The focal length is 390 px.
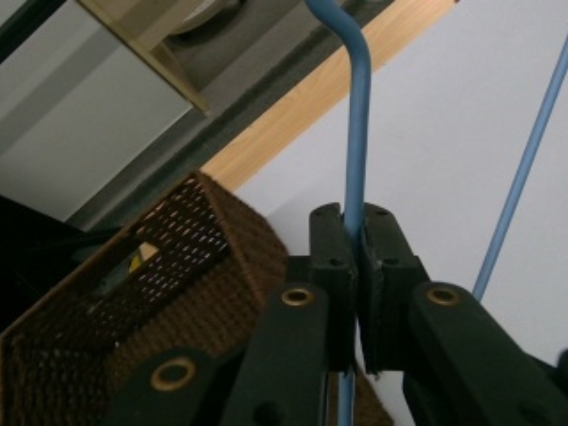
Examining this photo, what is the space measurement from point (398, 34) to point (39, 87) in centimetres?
113.4

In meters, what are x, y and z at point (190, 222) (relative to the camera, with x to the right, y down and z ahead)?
(-0.093, 0.010, 0.395)

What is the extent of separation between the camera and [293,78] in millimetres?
1350

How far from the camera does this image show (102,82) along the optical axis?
1.258m

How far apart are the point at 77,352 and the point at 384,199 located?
0.375 metres

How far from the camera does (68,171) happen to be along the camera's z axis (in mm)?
1400

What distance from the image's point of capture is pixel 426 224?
0.346 m

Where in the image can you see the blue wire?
(357, 134)

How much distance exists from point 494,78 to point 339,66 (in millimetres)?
197

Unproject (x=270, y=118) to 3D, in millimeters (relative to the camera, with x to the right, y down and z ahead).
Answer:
(-17, -128, 522)

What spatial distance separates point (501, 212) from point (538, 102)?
11.4 cm

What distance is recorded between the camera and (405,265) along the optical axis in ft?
0.255

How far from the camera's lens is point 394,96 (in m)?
0.416

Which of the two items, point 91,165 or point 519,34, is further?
point 91,165

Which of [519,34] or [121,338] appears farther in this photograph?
[121,338]

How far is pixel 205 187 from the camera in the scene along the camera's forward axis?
334mm

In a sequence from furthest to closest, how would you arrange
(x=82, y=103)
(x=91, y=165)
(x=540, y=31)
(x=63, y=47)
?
(x=91, y=165)
(x=82, y=103)
(x=63, y=47)
(x=540, y=31)

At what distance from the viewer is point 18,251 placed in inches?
48.49
